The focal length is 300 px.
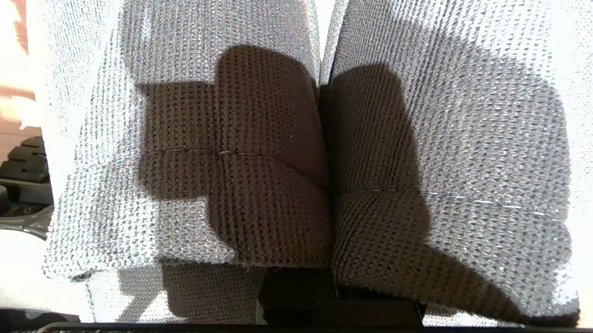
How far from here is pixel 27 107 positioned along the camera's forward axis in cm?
44.5

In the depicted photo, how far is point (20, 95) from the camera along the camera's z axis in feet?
1.436

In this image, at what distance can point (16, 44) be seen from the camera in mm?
412
